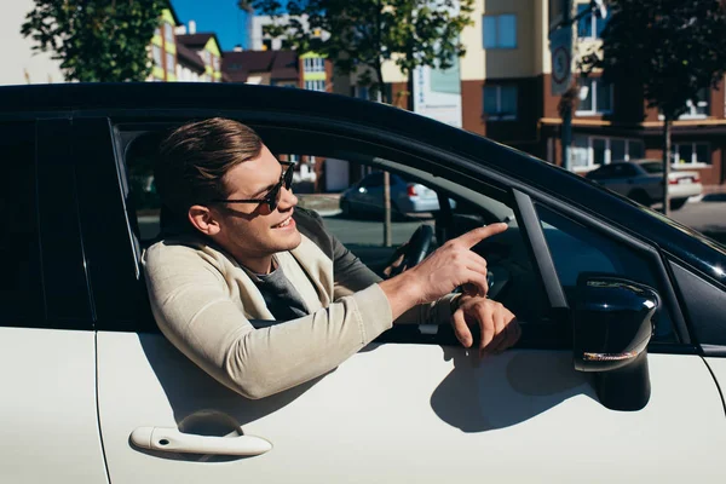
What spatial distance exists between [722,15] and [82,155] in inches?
512

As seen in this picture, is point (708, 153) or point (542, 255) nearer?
point (542, 255)

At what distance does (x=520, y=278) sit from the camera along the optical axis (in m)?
2.36

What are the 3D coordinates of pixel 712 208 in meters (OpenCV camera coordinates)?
(10.90, -1.04, 22.52)

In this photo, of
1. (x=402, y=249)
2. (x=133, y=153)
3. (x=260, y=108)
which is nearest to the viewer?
(x=260, y=108)

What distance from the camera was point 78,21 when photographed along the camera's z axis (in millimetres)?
14844

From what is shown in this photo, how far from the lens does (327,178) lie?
398cm

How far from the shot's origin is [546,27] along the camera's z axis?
2886 cm

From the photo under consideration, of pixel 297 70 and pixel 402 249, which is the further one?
pixel 297 70

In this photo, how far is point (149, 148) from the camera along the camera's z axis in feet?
7.32

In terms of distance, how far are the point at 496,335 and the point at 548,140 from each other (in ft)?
97.7

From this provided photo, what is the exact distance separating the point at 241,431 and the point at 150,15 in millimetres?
15015

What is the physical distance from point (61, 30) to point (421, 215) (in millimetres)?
13525

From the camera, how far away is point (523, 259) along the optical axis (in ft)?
8.34

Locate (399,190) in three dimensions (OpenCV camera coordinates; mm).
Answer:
(167, -233, 3268)

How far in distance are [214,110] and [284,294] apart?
1.66 ft

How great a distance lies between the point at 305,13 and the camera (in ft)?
36.3

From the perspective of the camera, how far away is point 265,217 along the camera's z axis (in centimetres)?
177

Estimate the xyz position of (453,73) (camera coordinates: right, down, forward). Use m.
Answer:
(2.36, -4.42, 18.91)

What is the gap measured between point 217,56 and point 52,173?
264 feet

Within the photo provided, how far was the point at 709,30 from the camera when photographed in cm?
1230

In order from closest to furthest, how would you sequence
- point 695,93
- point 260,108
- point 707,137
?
point 260,108 → point 695,93 → point 707,137
